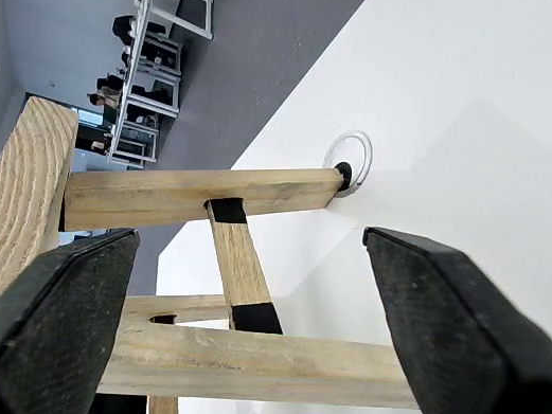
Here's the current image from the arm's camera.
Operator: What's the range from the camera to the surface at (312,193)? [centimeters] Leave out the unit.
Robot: 29.3
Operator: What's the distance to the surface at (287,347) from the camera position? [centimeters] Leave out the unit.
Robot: 13.7
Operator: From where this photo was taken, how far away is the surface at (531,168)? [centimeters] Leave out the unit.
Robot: 18.7
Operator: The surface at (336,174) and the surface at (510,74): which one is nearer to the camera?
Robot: surface at (510,74)
